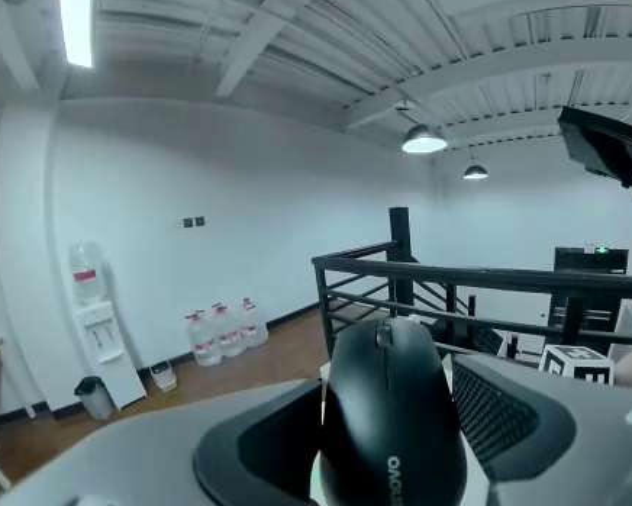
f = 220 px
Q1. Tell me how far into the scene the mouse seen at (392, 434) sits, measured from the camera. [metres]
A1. 0.072 metres

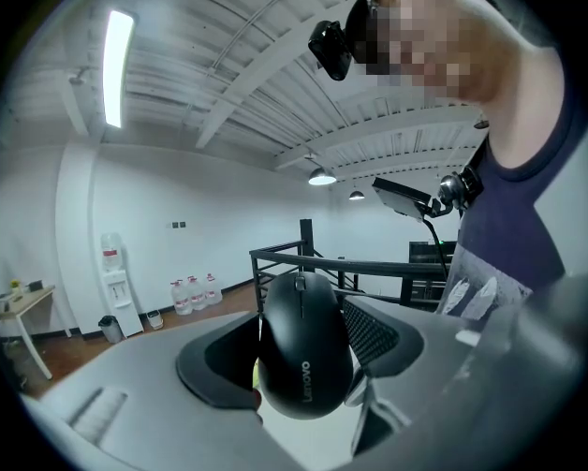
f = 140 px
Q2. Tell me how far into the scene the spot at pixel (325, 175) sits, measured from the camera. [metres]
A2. 2.208 metres

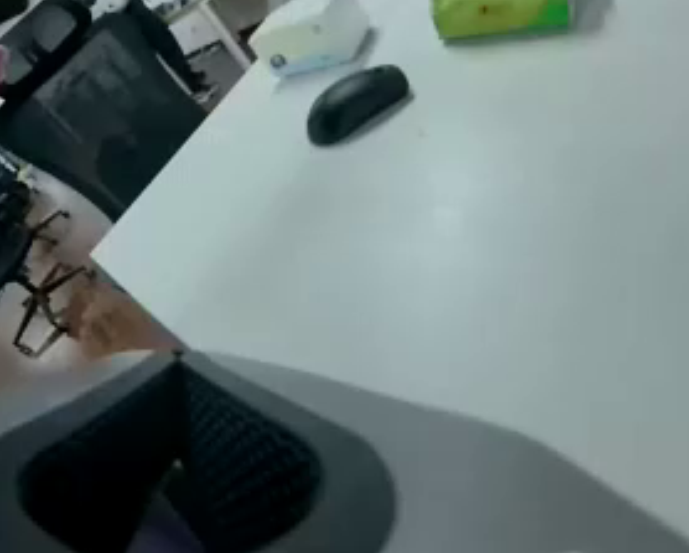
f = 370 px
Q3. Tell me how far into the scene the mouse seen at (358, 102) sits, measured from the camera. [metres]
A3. 0.346 metres

